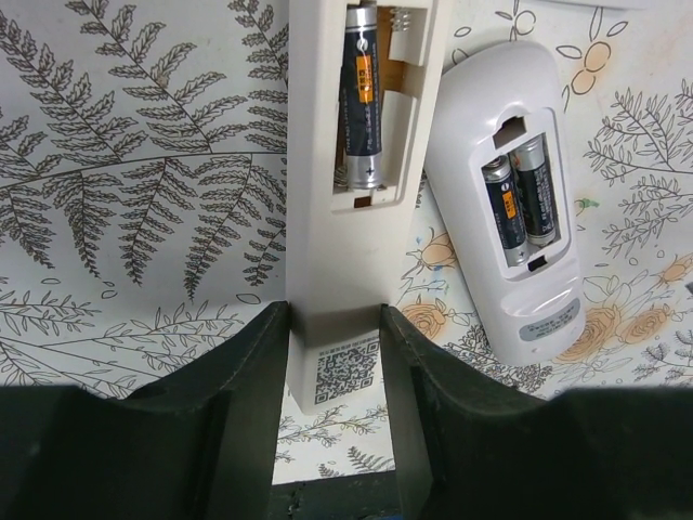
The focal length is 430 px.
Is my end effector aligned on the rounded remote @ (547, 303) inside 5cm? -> no
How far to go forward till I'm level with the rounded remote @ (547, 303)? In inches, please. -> 0.5in
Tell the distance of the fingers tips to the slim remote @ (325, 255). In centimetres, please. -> 3.2cm
